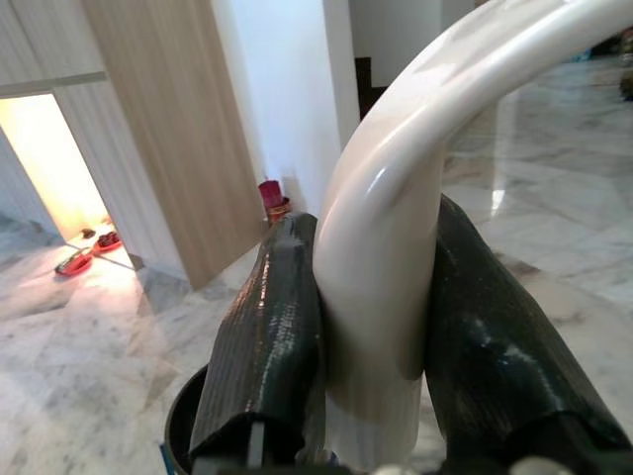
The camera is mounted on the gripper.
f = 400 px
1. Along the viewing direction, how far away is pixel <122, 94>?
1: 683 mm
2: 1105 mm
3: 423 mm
2
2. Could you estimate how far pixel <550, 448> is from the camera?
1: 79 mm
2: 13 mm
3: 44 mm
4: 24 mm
1
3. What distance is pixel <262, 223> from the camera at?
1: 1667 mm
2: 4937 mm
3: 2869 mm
1
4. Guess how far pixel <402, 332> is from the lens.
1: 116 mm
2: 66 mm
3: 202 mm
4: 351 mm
2
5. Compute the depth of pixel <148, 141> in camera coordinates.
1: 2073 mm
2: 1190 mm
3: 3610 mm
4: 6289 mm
2
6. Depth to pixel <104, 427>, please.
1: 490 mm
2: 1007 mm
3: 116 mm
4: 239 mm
2
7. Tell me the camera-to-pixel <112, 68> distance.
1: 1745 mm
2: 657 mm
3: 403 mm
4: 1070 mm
4
